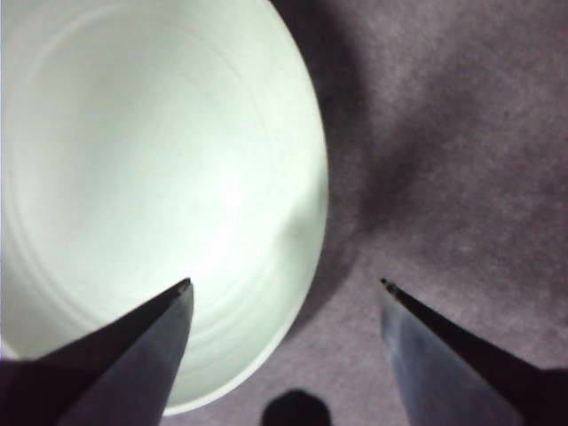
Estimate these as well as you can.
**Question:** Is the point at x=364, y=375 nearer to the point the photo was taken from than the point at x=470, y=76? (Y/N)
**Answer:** N

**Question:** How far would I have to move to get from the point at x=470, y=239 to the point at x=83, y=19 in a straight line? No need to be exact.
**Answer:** about 18cm

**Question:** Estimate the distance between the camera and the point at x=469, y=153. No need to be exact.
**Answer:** about 14cm

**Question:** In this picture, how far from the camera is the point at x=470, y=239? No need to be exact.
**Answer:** about 14cm

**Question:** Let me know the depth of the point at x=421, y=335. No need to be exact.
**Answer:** about 10cm

